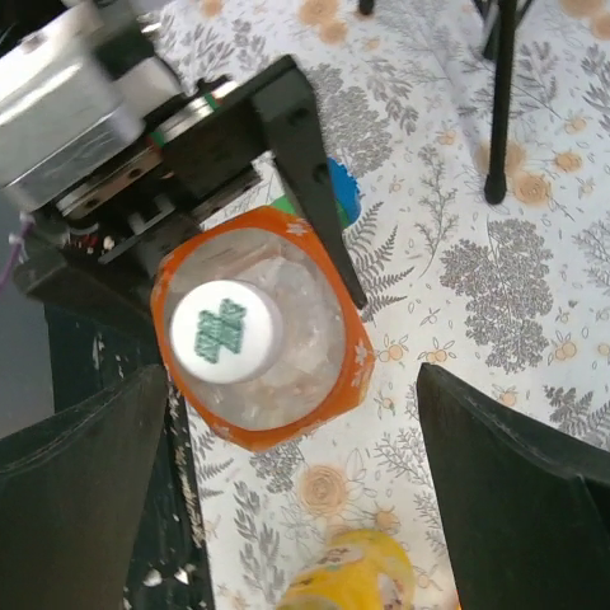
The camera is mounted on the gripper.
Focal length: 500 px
Determine whether the gripper is lined up with the white cap at (226,323) to a tolerance of 1 cm.
A. No B. Yes
A

From the jaws, how far left or right is the bottle at (266,350)?
left 0.7 cm

